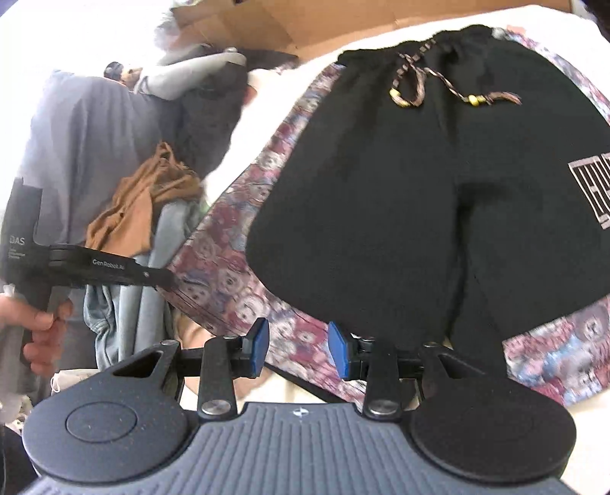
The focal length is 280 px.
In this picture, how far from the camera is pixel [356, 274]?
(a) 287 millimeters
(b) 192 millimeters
(a) 287 millimeters
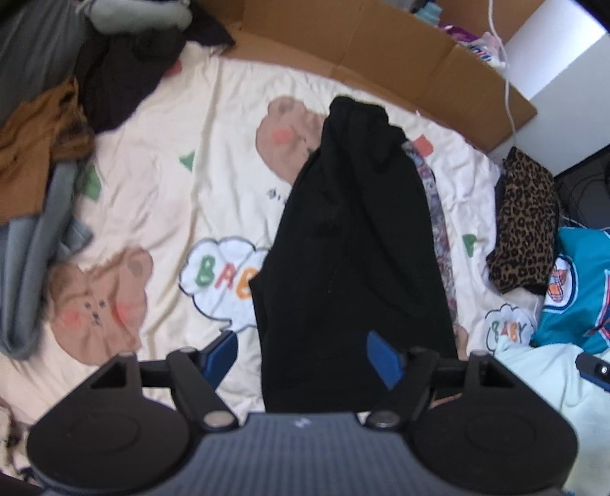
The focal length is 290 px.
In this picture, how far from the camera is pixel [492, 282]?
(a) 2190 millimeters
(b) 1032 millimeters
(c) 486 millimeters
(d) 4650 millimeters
(c) 486 millimeters
